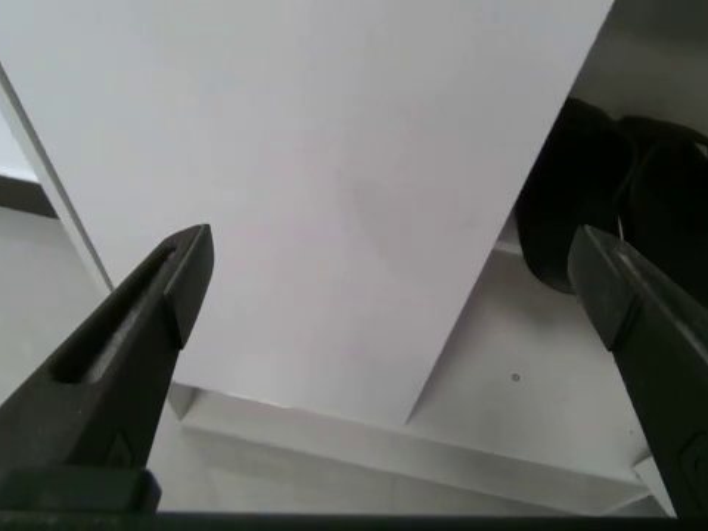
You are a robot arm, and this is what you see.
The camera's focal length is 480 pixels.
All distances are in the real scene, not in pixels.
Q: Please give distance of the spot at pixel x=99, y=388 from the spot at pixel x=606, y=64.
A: 47.4 cm.
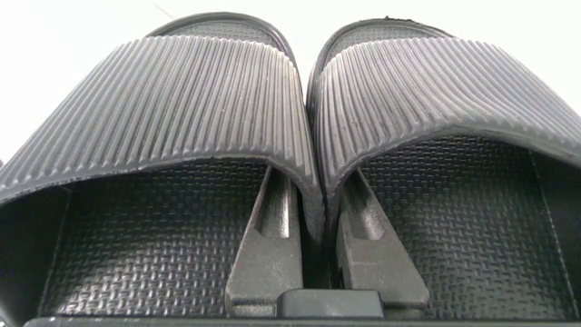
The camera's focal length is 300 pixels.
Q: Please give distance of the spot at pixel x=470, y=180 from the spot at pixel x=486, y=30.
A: 29.3 cm.
